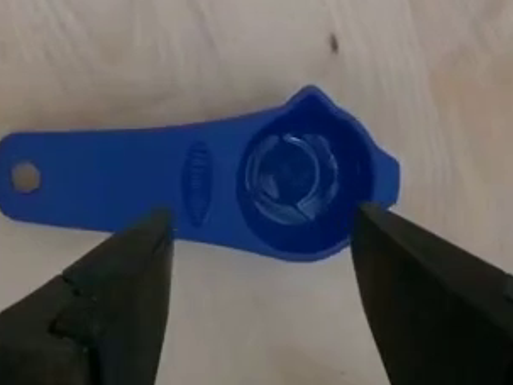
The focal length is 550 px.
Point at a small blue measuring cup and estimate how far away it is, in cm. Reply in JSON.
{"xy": [222, 177], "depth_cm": 17.1}
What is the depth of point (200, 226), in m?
0.170
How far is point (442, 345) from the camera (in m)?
0.073
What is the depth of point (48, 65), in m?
0.178
